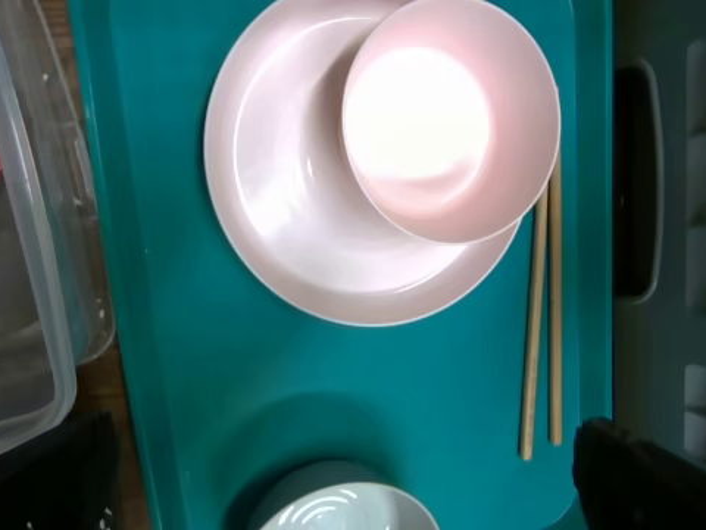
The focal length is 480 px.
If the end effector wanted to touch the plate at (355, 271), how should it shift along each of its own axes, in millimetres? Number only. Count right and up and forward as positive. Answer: 4, -52, 177
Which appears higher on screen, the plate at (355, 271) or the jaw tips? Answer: the plate at (355, 271)
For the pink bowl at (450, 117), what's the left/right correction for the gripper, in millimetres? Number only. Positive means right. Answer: 61
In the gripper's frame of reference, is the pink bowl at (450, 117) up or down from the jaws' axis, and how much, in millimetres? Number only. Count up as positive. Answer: 28
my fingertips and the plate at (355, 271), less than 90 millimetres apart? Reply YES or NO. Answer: NO
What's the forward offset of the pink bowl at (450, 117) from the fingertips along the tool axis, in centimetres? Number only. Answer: 22.0
